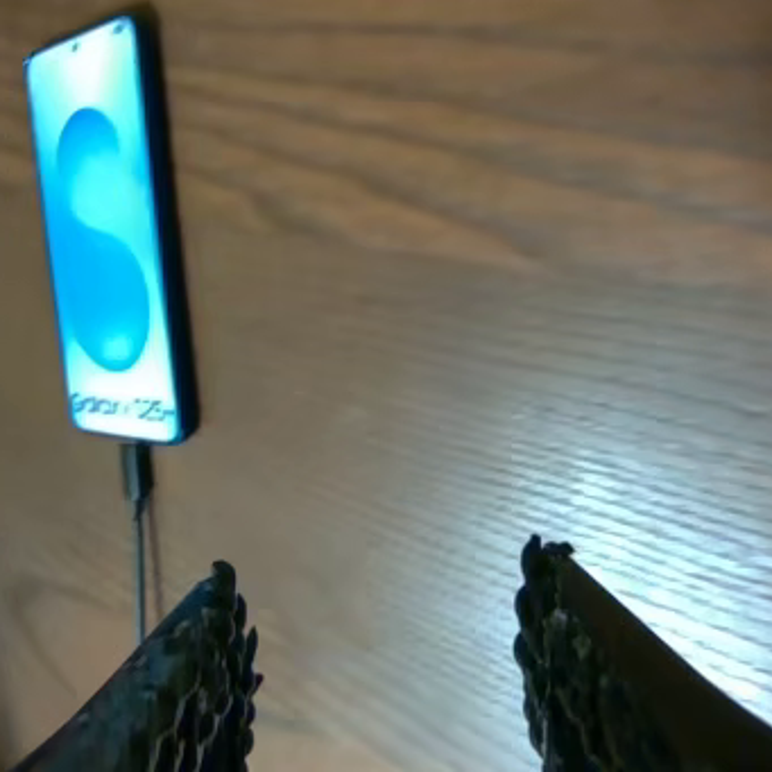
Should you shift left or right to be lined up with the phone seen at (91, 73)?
left
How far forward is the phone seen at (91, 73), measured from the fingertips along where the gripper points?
21.8 centimetres
